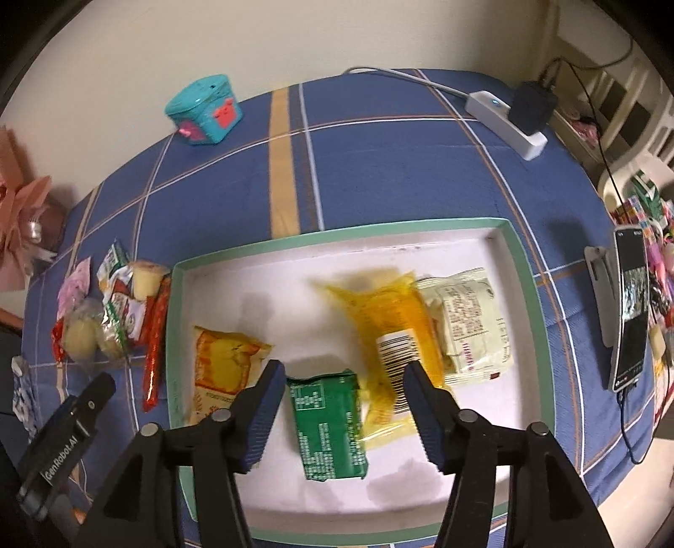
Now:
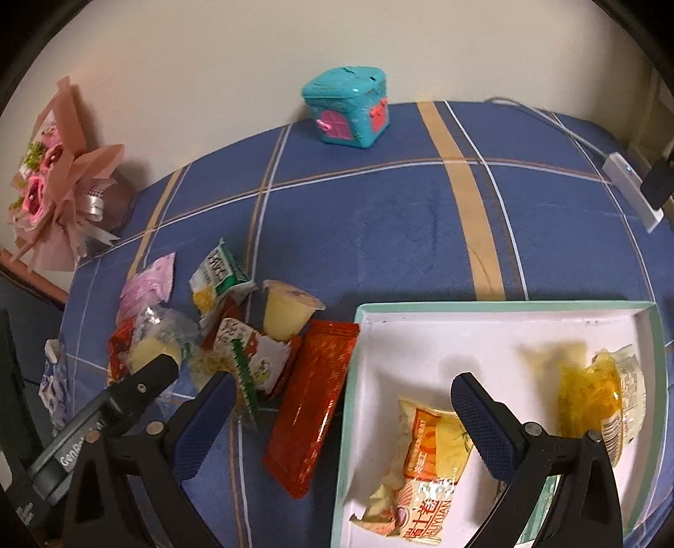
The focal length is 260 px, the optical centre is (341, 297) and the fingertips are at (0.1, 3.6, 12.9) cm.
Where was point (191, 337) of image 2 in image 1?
[98, 313]
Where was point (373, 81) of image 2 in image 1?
[213, 88]
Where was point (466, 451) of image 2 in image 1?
[236, 364]
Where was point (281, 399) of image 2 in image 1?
[148, 346]
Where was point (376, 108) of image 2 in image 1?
[221, 109]
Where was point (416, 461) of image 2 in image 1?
[198, 370]
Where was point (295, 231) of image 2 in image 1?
[159, 222]
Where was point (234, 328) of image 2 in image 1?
[118, 299]
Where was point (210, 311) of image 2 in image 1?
[107, 291]
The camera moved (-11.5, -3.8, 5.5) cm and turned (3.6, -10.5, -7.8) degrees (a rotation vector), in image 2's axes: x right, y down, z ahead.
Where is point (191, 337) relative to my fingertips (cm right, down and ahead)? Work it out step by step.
Match in image 1: (98, 313)
Lens distortion: too large to triangulate
Depth by eye ≈ 20.4 cm
Right of the camera ≈ -13.5 cm
Down from the camera ≈ 3.6 cm
From the fingertips = (right, down, depth) - fingertips = (-13.5, 3.6, 20.4) - (0.1, 3.6, 12.9) = (-13.6, 0.0, 7.5) cm
Would closing now pinch that exact spot? no
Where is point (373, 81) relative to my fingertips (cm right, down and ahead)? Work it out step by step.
Match in image 1: (213, 88)
Lens distortion: too large to triangulate
Depth by eye ≈ 19.7 cm
Right of the camera ≈ 3.4 cm
Down from the camera ≈ -22.3 cm
From the fingertips = (right, down, depth) - fingertips = (3.4, -22.3, 19.7) - (0.1, 3.6, 12.9) = (3.3, -25.9, 6.8) cm
Would closing now pinch that exact spot? no
